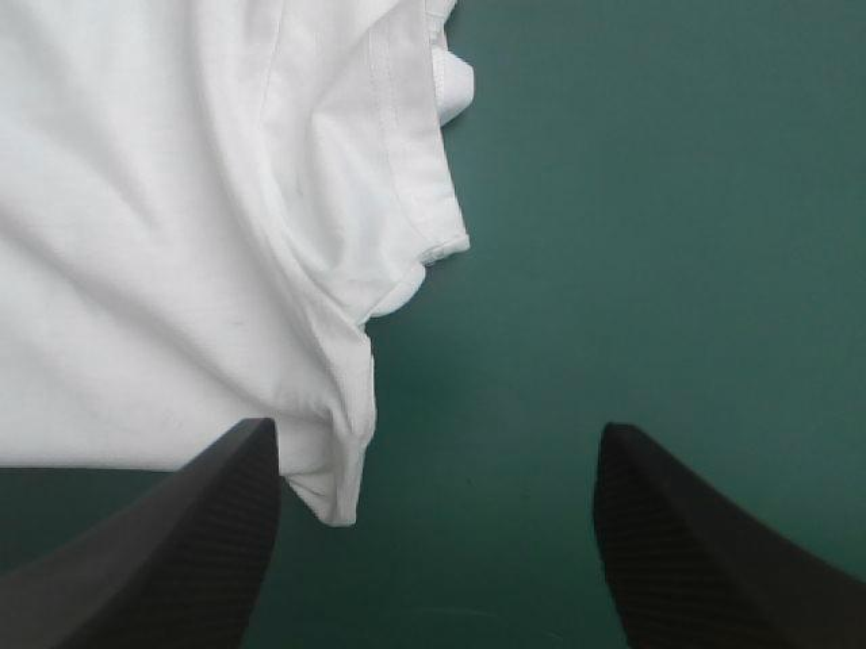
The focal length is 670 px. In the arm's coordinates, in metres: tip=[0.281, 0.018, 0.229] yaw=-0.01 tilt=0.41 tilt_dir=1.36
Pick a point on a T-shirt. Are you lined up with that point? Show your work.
T-shirt: pixel (226, 189)
Where the gripper would land: (399, 388)
Error right in the image ≈ -0.069 m
Error up in the image ≈ 0.075 m
Image right, in the arm's axes = (cos(yaw), sin(yaw)) = (cos(-0.01), sin(-0.01)) = (1.000, -0.010)
Image up, in the arm's axes = (-sin(yaw), cos(yaw)) = (0.010, 1.000)
Move = error right × image right + error up × image up = -0.069 × (1.000, -0.010) + 0.075 × (0.010, 1.000) = (-0.068, 0.076) m
Target = tip + move = (0.281, 0.018) + (-0.068, 0.076) = (0.213, 0.094) m
Distance to move = √((-0.068)² + 0.076²) = 0.102 m
Lined up (within 0.02 m)? 0.102 ≥ 0.02, so no
